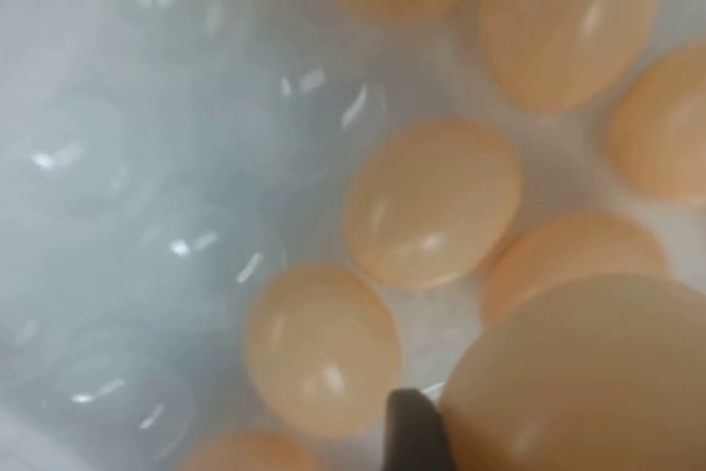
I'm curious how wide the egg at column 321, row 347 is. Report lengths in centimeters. 4.7
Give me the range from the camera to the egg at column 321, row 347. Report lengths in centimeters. 21.0
